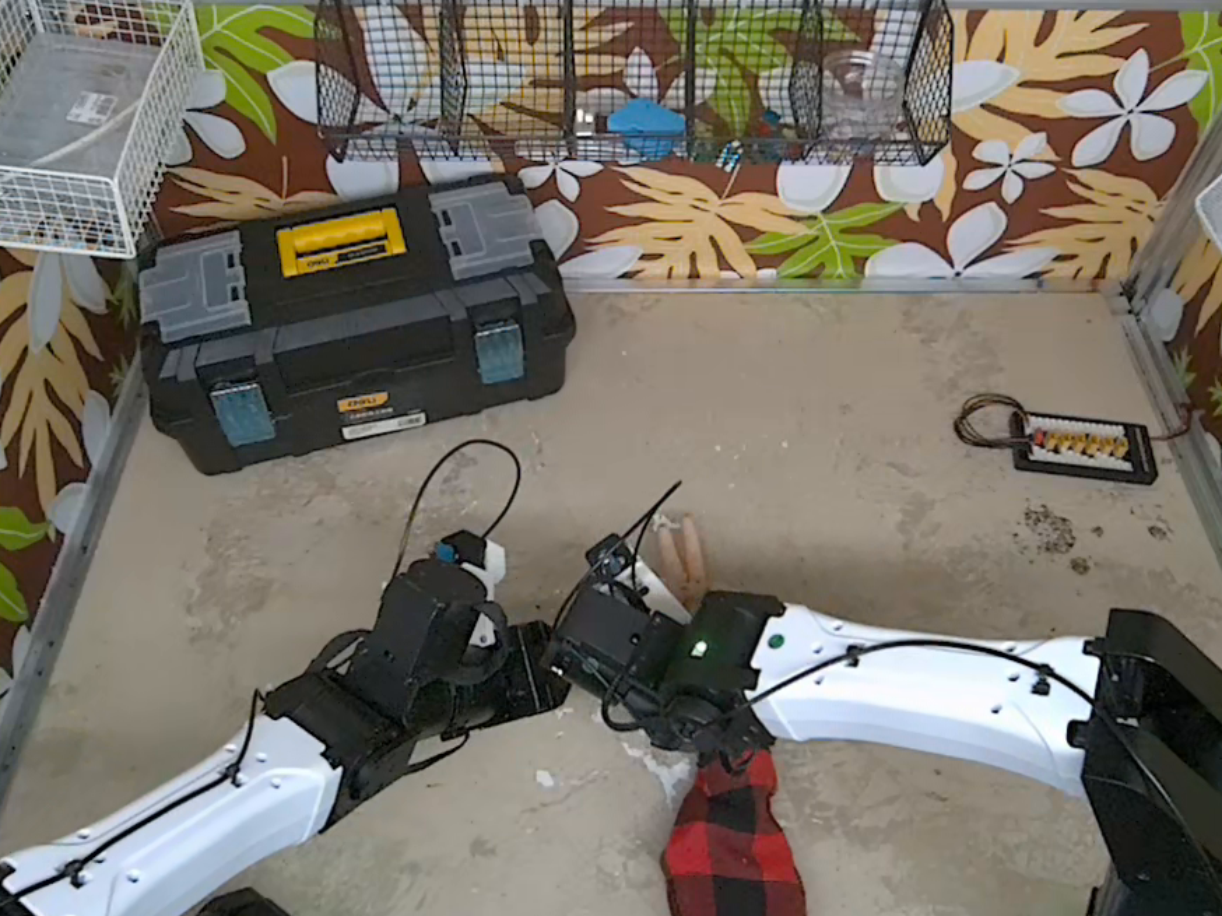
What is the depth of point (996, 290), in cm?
125.8
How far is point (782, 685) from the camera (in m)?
0.540
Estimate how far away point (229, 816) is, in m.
0.529
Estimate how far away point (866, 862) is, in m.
0.834
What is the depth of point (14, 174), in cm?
76.9
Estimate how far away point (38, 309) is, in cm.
100.3
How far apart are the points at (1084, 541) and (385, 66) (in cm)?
83.6
